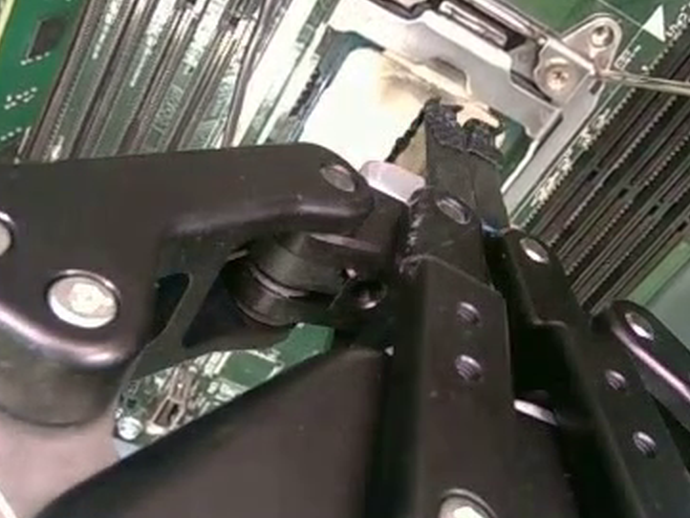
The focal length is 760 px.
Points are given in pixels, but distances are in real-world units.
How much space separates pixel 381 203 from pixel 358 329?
0.02 m

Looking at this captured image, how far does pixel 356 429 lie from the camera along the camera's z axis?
0.256ft

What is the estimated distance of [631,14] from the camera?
0.546 feet

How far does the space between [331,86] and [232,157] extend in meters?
0.08

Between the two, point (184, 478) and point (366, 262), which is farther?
point (366, 262)

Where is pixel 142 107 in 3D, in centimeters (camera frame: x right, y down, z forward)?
(-4.9, -3.7, 18.5)

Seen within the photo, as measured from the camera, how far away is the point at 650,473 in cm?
7.9

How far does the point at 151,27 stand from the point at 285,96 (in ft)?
0.11

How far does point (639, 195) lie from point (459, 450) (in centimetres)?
14.3

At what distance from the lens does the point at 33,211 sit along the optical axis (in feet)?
0.25

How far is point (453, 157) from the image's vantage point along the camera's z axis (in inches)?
5.77

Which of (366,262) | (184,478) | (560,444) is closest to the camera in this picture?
(184,478)

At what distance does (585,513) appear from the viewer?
80mm

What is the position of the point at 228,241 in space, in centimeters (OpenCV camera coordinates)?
(-1.4, -0.2, 9.5)

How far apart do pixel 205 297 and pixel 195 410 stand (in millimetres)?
151

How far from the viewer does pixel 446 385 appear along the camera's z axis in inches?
3.10

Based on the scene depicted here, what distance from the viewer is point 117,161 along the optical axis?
0.09 metres

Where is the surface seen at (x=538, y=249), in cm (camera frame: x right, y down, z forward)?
(3.3, -0.2, 12.9)

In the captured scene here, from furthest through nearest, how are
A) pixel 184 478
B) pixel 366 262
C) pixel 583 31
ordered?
pixel 583 31 > pixel 366 262 > pixel 184 478

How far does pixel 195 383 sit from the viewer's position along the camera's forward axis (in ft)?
0.80

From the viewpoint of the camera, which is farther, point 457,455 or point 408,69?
point 408,69

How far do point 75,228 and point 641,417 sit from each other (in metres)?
0.07

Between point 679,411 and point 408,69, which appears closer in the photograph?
point 679,411
